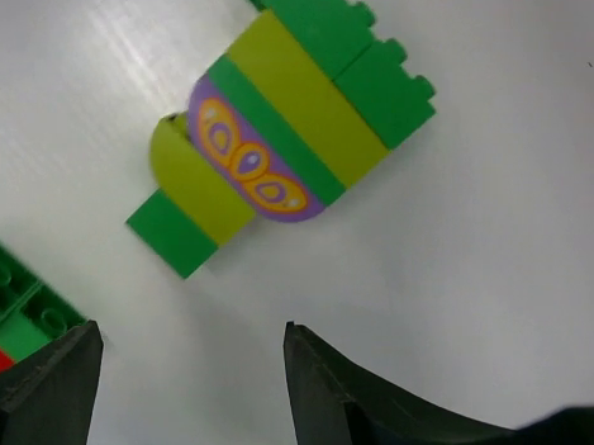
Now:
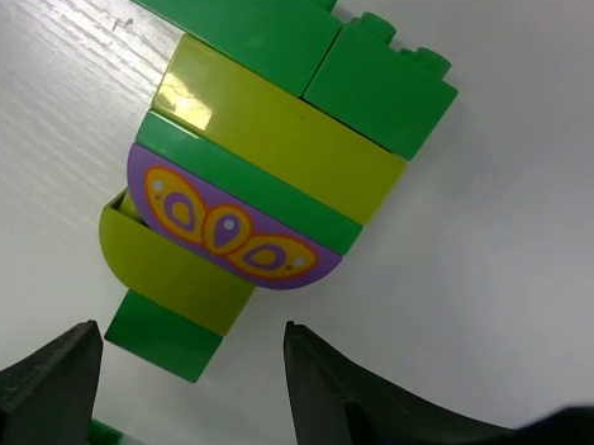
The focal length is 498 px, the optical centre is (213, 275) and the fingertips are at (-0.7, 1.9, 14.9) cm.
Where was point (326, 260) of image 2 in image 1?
[313, 207]
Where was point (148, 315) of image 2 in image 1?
[167, 211]
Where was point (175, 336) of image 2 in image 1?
[182, 235]
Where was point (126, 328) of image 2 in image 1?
[145, 217]
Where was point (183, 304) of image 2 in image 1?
[196, 210]
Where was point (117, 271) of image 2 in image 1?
[154, 170]
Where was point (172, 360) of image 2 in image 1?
[173, 254]
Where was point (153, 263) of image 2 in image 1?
[185, 172]
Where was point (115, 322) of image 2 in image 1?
[140, 210]
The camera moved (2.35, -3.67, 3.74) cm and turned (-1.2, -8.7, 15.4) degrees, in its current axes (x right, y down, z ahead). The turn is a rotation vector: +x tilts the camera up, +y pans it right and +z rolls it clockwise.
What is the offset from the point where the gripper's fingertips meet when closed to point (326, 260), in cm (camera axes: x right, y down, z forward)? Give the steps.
Same point in image 1: (313, 207)
Lens distortion: small
With the camera's turn undone = (313, 207) rotated by (1.2, 8.7, -15.4) degrees = (370, 158)
Shift in y = 158 - 260 = -102 px
Pixels from centre = 158 - 275 = -117 px
Depth = (focal length · move down - pixels from centre · move ahead) / shift = (498 · (-3.67) - (-117) · 3.74) / (-102) = (-1827.66 - (-437.58)) / (-102) = -1390.08 / (-102) = 13.6 cm
Right of the camera = (x - centre x) · depth / focal length = (326 - 213) · 13.6 / 498 = 3.1 cm
Down from the camera = (y - centre y) · depth / focal length = (260 - 275) · 13.6 / 498 = -0.4 cm
Offset = (right, down, depth) - fingertips = (3.1, -0.4, 13.6) - (-0.7, 1.9, 14.9) = (3.8, -2.3, -1.3) cm
Between the fingers? no
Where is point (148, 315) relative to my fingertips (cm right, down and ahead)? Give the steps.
Same point in image 1: (167, 211)
Lens distortion: small
With the camera's turn undone = (167, 211) rotated by (1.2, 8.7, -15.4) degrees = (225, 205)
Shift in y = 205 - 315 = -110 px
Pixels from centre = 205 - 275 = -70 px
Depth = (focal length · move down - pixels from centre · move ahead) / shift = (498 · (-3.67) - (-70) · 3.74) / (-110) = (-1827.66 - (-261.8)) / (-110) = -1565.86 / (-110) = 14.2 cm
Right of the camera = (x - centre x) · depth / focal length = (148 - 213) · 14.2 / 498 = -1.9 cm
Down from the camera = (y - centre y) · depth / focal length = (315 - 275) · 14.2 / 498 = 1.1 cm
Offset = (right, down, depth) - fingertips = (-1.9, 1.1, 14.2) - (-0.7, 1.9, 14.9) = (-1.2, -0.8, -0.7) cm
Between the fingers? yes
